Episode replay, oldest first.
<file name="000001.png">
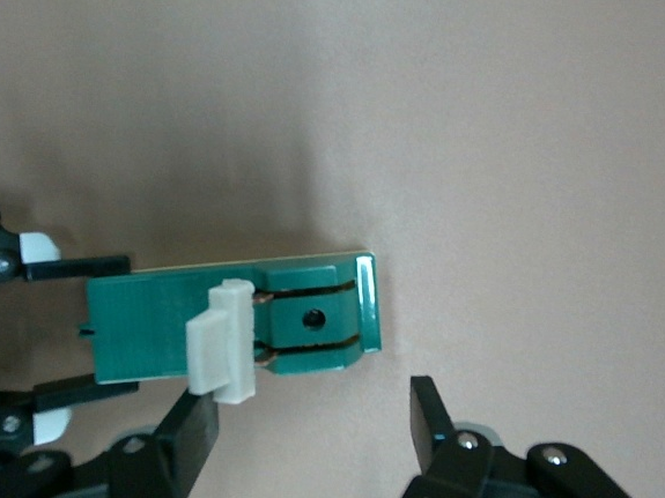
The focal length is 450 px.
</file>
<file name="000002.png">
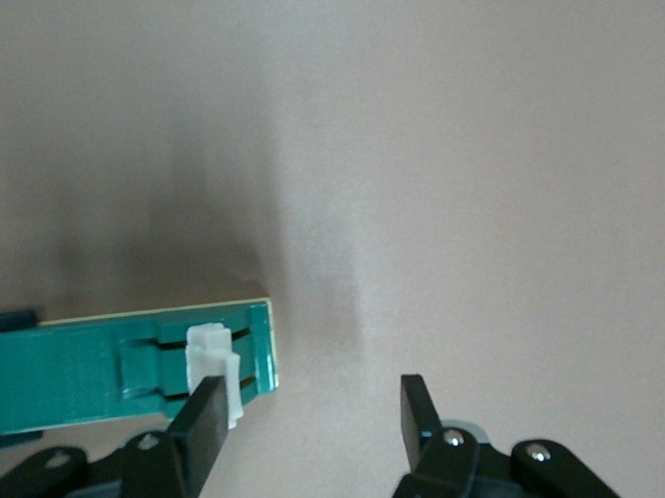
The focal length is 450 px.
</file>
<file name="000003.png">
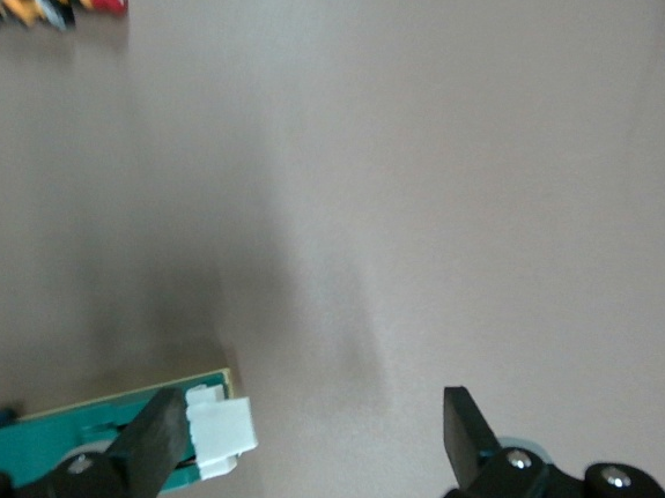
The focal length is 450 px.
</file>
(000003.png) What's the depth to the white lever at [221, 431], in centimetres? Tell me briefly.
Looks like 20.3 cm.

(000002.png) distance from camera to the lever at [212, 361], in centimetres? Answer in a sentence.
I'd say 15.4 cm.

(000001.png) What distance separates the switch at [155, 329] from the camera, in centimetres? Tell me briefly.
Somewhere near 18.2 cm.

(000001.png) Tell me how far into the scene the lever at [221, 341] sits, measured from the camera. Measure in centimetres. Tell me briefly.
14.3 cm or so.

